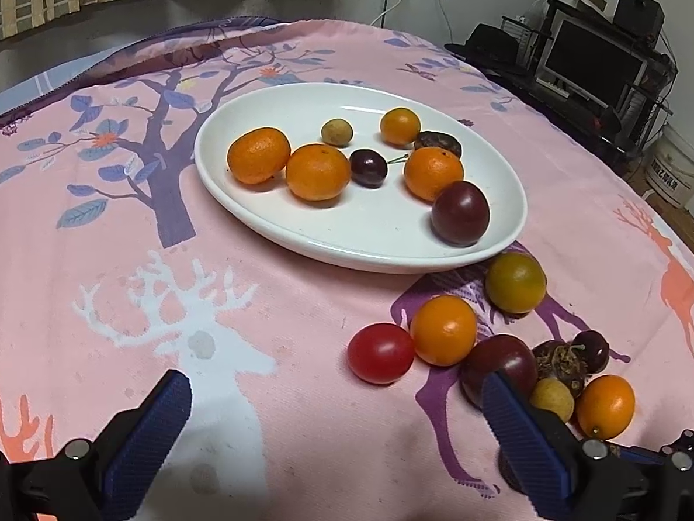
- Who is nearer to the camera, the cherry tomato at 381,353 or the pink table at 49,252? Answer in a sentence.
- Depth-wise, of the cherry tomato at 381,353 and the pink table at 49,252, the nearer is the cherry tomato.
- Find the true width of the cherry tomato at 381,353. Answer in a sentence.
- The physical width of the cherry tomato at 381,353 comes out to 3.2 centimetres.
